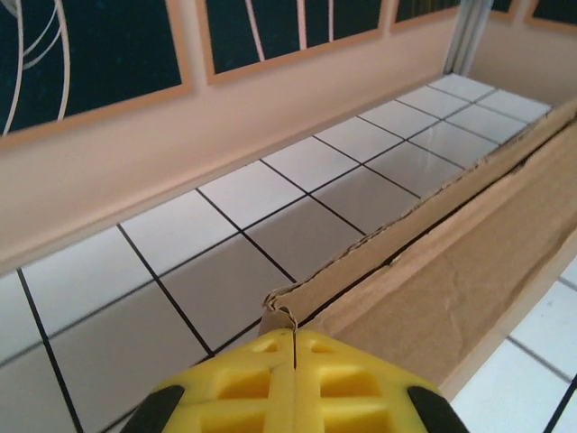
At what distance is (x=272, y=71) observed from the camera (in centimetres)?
47.8

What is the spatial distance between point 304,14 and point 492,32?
0.468 metres

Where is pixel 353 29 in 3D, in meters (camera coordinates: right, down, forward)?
(0.102, -0.286, 0.536)

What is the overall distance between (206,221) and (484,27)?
27.30 inches

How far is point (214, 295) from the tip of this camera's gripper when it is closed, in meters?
0.248

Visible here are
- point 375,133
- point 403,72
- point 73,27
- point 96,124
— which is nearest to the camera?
point 73,27

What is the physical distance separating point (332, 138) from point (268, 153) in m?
0.103

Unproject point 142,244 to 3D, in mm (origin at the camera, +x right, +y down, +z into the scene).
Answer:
(-151, 28, 374)

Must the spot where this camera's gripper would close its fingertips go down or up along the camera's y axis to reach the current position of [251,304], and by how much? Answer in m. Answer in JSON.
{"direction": "down", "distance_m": 0.043}

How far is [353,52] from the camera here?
1.845ft

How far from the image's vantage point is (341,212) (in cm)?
41.4

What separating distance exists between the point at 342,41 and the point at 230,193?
11.70 inches

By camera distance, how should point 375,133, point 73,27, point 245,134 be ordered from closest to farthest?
point 73,27 < point 245,134 < point 375,133

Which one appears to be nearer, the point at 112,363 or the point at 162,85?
the point at 112,363

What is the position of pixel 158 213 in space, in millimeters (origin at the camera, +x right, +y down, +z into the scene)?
(-148, -6, 409)

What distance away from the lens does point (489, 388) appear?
269mm

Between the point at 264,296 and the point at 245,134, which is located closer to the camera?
the point at 264,296

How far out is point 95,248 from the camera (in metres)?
0.371

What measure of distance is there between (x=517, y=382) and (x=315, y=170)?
310 mm

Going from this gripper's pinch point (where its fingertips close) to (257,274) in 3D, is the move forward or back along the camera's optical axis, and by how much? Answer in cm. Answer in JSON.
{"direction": "forward", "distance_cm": 25.4}

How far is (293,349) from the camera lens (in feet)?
0.258

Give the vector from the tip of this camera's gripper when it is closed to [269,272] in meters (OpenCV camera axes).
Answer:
(-0.019, 0.019, 0.256)

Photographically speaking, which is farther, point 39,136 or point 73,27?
point 39,136

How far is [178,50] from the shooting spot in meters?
0.383

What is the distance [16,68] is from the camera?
0.301 metres

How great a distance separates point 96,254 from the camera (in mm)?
364

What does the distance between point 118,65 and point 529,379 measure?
18.00 inches
